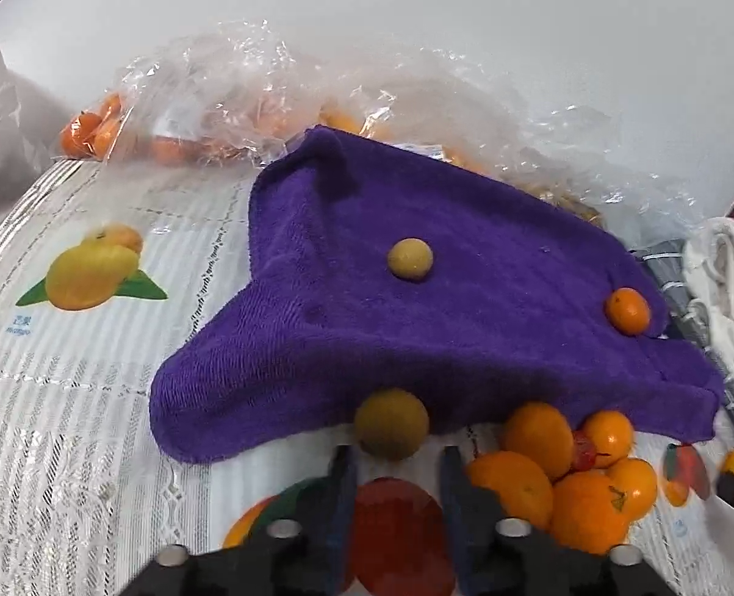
Query: So how far away from us is the yellow-green round fruit at (392, 424) in this picture, in millimetres?
Result: approximately 124mm
Query: Which one is farther, camera-wise: the surface at (439, 321) or the surface at (307, 368)?
Result: the surface at (439, 321)
Query: How much distance lies between the surface at (276, 588) and the surface at (307, 368), point to point, in millimetres?
Result: approximately 74mm
